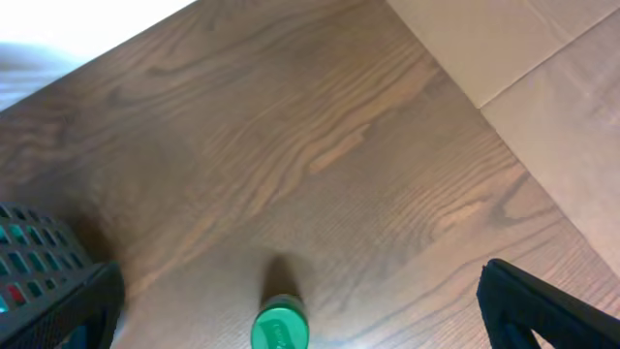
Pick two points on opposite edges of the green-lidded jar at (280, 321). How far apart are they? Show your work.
Real span ≈ 5.8 cm
Opposite edges: (255, 321), (306, 321)
Span in pixels = 306 − 255 = 51 px
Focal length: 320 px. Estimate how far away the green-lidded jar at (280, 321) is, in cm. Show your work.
Distance from the camera = focal length × real span / span in pixels = 320 × 5.8 / 51 = 36.4 cm
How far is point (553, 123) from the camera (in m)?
0.39
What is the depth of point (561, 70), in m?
0.35
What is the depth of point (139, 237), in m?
0.45
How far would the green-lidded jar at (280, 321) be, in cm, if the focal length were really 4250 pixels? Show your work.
Distance from the camera = focal length × real span / span in pixels = 4250 × 5.8 / 51 = 483.3 cm
